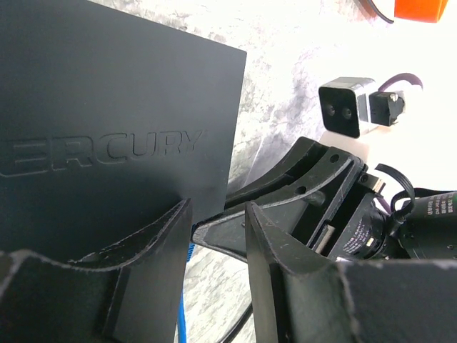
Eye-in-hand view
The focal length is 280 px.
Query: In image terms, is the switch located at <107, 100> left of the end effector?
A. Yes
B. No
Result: A
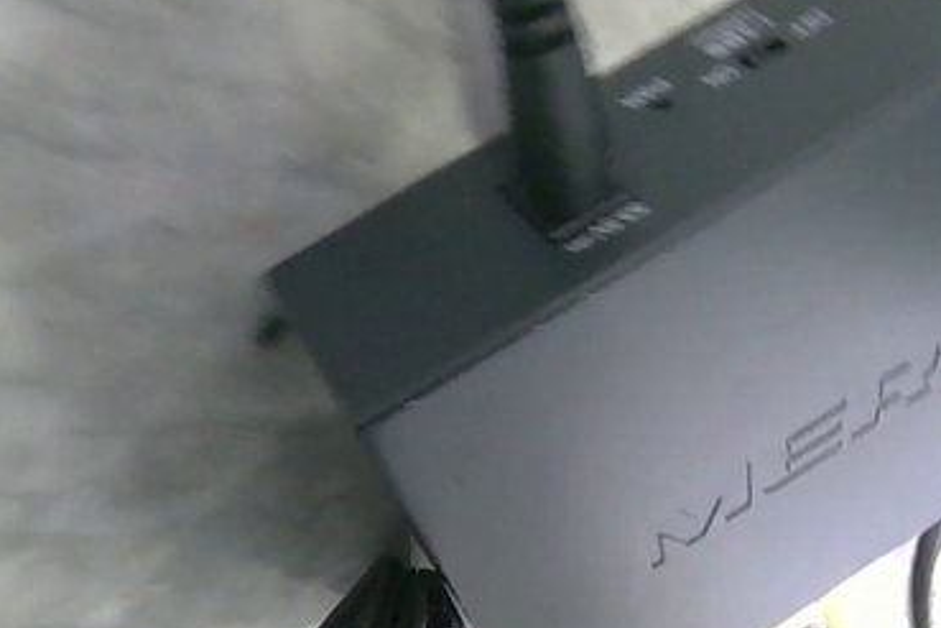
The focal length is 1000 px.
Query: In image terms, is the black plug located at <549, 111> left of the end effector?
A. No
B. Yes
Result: A
